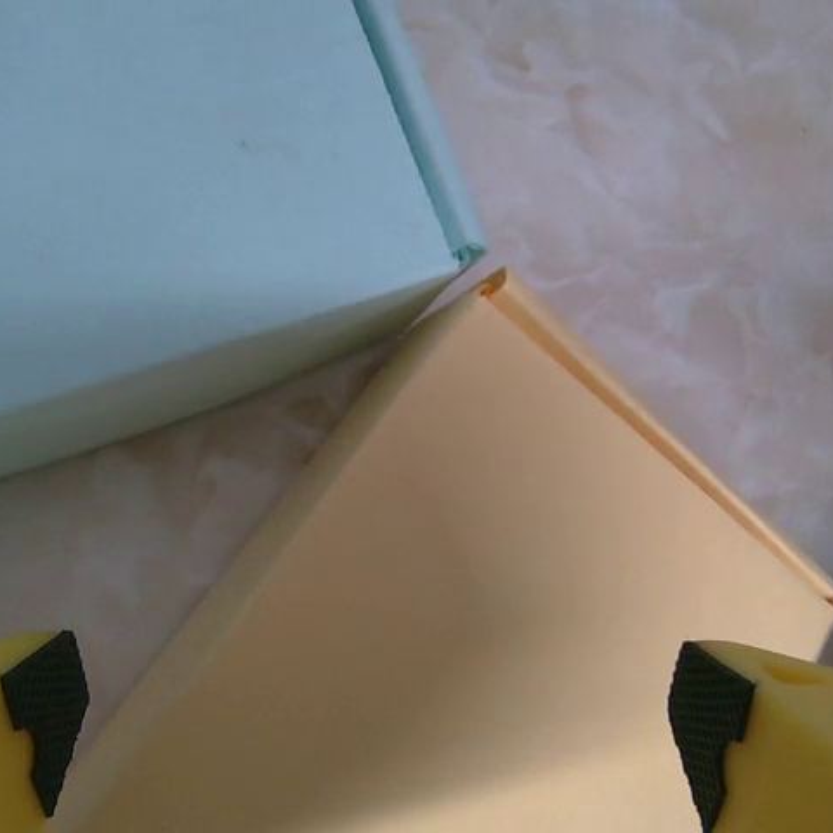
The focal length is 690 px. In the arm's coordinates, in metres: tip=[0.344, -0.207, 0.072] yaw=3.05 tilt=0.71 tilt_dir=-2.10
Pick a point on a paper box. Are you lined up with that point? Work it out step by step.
Paper box: at (436, 649)
Where the gripper would land if lowered vertically: (339, 652)
Offset right in the picture ~ 0.017 m
Offset up in the picture ~ 0.000 m
Picture right, in the arm's axes = (cos(yaw), sin(yaw)) = (cos(3.05), sin(3.05)) = (-0.996, 0.091)
Picture up, in the arm's axes = (-sin(yaw), cos(yaw)) = (-0.091, -0.996)
Move = offset right * picture right + offset up * picture up = 0.017 * (-0.996, 0.091) + 0.000 * (-0.091, -0.996) = (-0.017, 0.002) m
Goal = tip + move = (0.344, -0.207) + (-0.017, 0.002) = (0.327, -0.205) m
Distance to move = sqrt((-0.017)**2 + 0.002**2) = 0.017 m
Lined up (within 0.02 m)? 0.017 < 0.02, so yes
